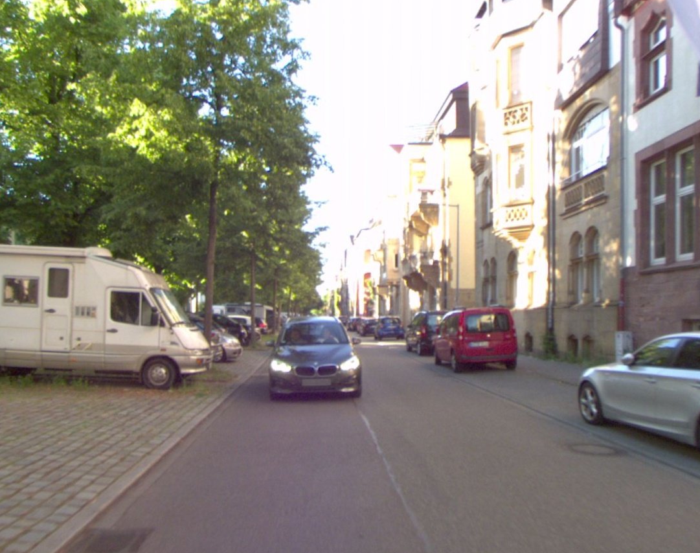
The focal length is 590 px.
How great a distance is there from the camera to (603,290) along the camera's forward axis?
53.2ft

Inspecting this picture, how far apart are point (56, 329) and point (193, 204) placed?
5005mm

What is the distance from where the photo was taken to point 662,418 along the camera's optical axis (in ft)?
22.5

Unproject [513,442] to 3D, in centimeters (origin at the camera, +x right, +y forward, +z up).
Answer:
(213, 778, -222)

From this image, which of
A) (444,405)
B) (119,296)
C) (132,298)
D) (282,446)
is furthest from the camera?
(132,298)

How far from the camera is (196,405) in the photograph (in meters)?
10.8

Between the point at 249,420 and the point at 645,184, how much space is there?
35.5 ft

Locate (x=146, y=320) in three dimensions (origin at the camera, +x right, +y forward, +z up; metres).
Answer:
(-4.36, 12.16, -0.94)

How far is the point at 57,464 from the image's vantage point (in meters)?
6.24

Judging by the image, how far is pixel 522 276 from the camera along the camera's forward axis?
21758 millimetres

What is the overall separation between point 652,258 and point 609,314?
1985 mm

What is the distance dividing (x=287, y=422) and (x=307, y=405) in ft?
6.23

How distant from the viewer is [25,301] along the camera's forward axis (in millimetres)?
13034

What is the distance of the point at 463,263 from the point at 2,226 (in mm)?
24193

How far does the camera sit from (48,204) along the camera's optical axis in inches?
696

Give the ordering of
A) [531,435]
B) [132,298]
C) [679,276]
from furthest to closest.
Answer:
[132,298], [679,276], [531,435]

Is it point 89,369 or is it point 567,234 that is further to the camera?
point 567,234

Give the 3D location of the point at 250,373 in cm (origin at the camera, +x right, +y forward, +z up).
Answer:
(-307, 1746, -297)

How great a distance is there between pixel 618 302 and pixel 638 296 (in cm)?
75

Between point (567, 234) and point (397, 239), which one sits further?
point (397, 239)

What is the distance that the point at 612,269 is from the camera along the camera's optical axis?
51.6 feet

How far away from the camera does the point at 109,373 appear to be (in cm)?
1160

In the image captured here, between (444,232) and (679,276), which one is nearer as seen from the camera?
(679,276)
